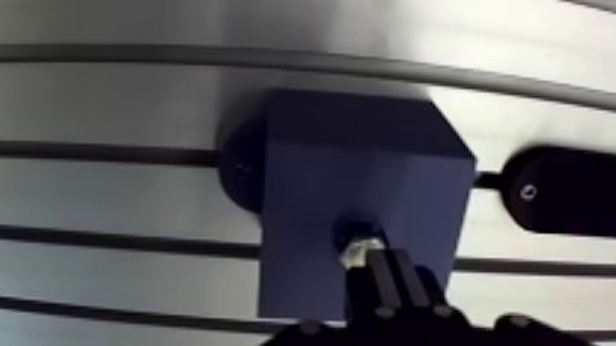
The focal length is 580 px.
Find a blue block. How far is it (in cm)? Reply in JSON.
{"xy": [371, 160], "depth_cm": 19.7}
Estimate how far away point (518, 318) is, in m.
0.13
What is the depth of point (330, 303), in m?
0.22
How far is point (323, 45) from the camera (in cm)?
24.5
